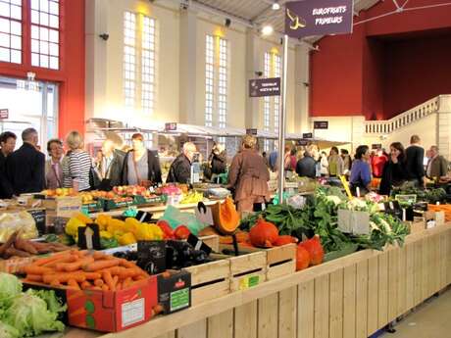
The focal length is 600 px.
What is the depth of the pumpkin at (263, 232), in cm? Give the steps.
Edges: (248, 233), (279, 233)
Actual span: about 18.3 cm
Apparent span = 279 - 248 = 31 px
Depth = focal length * actual span / apparent span = 600 * 18.3 / 31 = 354.2 cm
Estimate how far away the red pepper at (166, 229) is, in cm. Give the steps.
Edges: (161, 220), (171, 239)
Actual span: about 12.5 cm
Apparent span = sqrt((171 - 161)^2 + (239 - 220)^2) = 21 px
Depth = focal length * actual span / apparent span = 600 * 12.5 / 21 = 357.1 cm
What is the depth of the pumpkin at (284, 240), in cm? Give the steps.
Edges: (274, 241), (297, 239)
Actual span: about 13.6 cm
Apparent span = sqrt((297 - 274)^2 + (241 - 239)^2) = 23 px
Depth = focal length * actual span / apparent span = 600 * 13.6 / 23 = 354.8 cm
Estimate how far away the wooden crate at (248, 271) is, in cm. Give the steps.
Edges: (264, 251), (231, 291)
Actual span: about 25.4 cm
Apparent span = sqrt((264 - 231)^2 + (291 - 251)^2) = 52 px
Depth = focal length * actual span / apparent span = 600 * 25.4 / 52 = 293.1 cm
